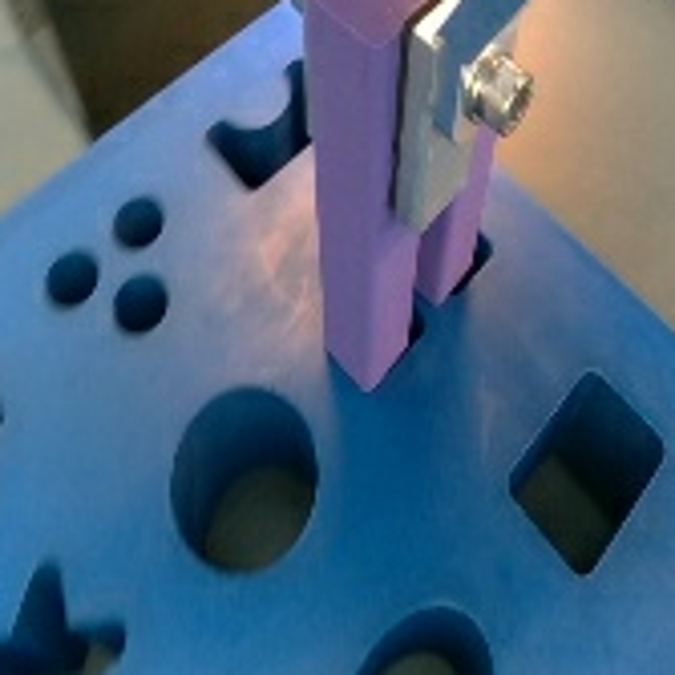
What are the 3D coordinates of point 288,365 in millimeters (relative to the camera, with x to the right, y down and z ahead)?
(-15, 6, 200)

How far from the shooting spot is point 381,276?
16.2 cm

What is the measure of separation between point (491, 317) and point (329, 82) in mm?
98

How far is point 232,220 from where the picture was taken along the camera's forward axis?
22.2cm

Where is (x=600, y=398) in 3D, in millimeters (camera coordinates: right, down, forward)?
(83, 14, 201)

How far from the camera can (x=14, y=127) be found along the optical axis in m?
0.31

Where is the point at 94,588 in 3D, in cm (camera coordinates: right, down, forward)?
(-6.6, 5.1, 17.5)

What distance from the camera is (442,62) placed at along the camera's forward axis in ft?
0.38

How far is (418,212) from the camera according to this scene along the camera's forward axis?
0.14 metres

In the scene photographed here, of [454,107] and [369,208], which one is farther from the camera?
[369,208]

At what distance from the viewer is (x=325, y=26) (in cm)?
12.0

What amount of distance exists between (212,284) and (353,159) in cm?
9.0

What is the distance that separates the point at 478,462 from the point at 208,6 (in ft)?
0.71

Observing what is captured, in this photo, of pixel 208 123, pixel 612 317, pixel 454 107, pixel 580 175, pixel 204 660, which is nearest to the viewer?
pixel 454 107

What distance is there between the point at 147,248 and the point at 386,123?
11.8 centimetres

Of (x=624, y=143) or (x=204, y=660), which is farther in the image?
(x=624, y=143)

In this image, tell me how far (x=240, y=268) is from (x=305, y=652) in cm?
9.4

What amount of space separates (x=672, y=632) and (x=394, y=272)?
0.10 m

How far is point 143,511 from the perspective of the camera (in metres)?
0.18

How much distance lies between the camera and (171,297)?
8.29 inches

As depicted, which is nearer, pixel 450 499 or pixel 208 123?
pixel 450 499

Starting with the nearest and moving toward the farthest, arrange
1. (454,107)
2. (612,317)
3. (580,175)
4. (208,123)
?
(454,107)
(612,317)
(208,123)
(580,175)

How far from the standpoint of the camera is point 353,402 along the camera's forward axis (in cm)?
19.5
